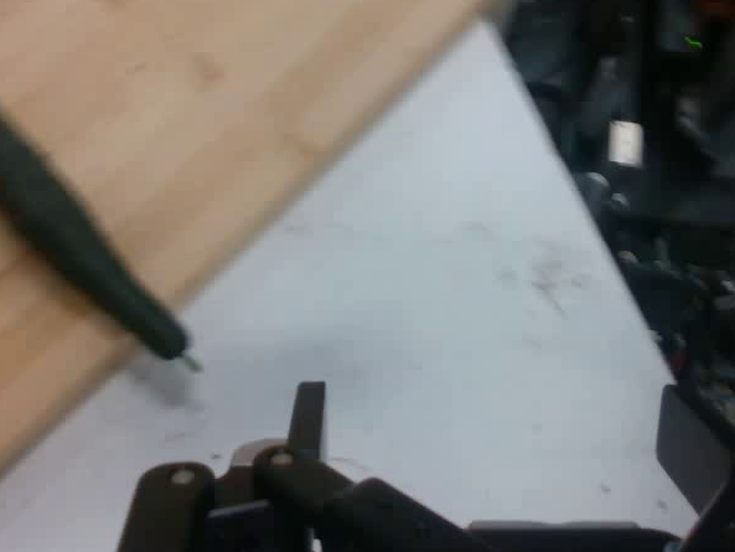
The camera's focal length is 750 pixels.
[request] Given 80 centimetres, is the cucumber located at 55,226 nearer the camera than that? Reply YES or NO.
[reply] YES
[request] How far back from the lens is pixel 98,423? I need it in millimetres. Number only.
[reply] 381
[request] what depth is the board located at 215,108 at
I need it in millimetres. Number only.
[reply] 400
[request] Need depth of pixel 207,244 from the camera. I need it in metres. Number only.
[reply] 0.384
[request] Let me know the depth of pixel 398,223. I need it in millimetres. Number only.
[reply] 404
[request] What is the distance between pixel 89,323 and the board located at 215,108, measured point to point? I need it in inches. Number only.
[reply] 5.1
